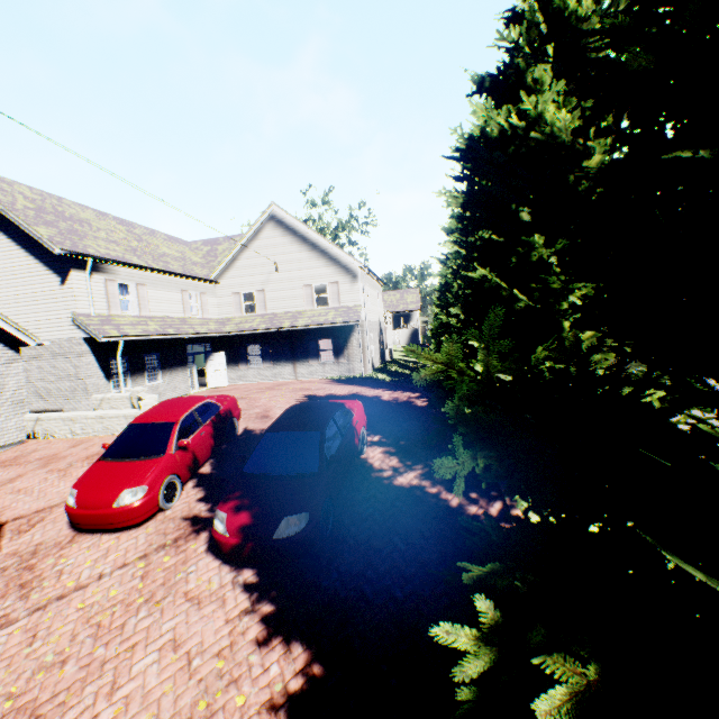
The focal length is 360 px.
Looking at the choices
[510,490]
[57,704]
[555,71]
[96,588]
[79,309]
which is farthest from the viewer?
[79,309]

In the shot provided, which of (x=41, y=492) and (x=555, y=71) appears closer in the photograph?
(x=555, y=71)

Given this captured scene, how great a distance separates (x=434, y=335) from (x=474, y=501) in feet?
133

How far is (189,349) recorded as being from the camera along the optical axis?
119 ft

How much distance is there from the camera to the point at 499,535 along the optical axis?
7.82 ft

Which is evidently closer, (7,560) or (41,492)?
(7,560)

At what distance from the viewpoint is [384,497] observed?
7449mm

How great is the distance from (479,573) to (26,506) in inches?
421

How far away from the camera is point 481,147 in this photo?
3.03m

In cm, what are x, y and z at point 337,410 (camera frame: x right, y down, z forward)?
(-50, 118, 827)

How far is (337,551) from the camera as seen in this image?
6125 mm

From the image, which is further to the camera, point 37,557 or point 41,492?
point 41,492

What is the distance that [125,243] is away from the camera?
19312 mm

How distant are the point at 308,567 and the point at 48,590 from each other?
4.36m

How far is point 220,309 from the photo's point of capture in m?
24.4

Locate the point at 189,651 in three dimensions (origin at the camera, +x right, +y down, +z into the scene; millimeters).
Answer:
(-2223, 3808, 4695)

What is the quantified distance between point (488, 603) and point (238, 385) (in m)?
23.3

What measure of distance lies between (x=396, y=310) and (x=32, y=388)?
187 ft

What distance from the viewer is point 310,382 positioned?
20.9 m

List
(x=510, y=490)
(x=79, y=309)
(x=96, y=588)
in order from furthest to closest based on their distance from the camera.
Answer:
1. (x=79, y=309)
2. (x=96, y=588)
3. (x=510, y=490)

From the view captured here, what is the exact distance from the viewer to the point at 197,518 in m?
7.40

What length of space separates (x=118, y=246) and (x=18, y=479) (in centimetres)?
1288

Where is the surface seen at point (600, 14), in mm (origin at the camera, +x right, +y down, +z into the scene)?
(4530, -6494, 6758)
